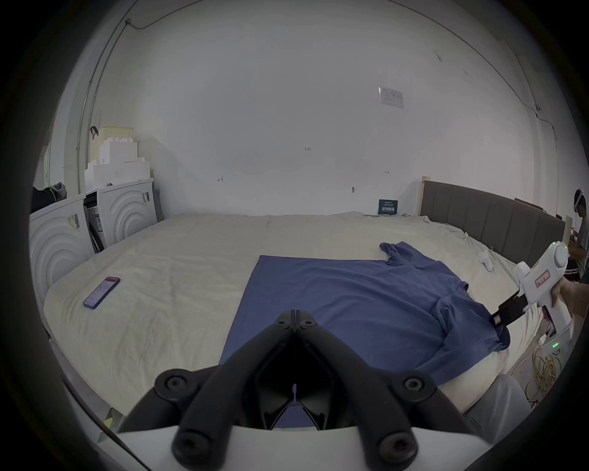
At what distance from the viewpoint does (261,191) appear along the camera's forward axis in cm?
119.7

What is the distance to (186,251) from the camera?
590mm

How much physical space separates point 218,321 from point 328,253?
1.356 feet

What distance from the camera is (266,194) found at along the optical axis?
1.205 m

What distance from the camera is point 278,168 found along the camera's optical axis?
3.756 ft

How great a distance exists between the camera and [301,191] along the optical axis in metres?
1.198

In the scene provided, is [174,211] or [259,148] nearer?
[259,148]

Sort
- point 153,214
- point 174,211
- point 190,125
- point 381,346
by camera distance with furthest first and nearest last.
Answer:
point 174,211 > point 153,214 > point 190,125 > point 381,346

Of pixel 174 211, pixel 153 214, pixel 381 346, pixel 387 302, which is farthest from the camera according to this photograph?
pixel 174 211

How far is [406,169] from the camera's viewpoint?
1.126 m

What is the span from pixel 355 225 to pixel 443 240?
0.482 meters

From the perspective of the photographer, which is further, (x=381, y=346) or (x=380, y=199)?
(x=380, y=199)

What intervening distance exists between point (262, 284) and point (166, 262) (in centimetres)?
37.7

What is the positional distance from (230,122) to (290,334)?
1358 millimetres

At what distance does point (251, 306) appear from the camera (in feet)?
1.163

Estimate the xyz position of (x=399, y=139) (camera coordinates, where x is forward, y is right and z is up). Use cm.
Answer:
(104.7, 79.9, 74.1)

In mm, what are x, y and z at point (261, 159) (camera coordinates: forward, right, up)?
(1121, -231, 533)

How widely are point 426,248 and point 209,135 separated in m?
1.494

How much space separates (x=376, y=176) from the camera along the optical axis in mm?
1155

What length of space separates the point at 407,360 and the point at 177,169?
164.0cm

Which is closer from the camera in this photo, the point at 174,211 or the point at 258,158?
the point at 258,158

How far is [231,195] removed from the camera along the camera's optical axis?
3.951ft

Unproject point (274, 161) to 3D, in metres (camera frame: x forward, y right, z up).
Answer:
(1.127, -0.145, 0.515)
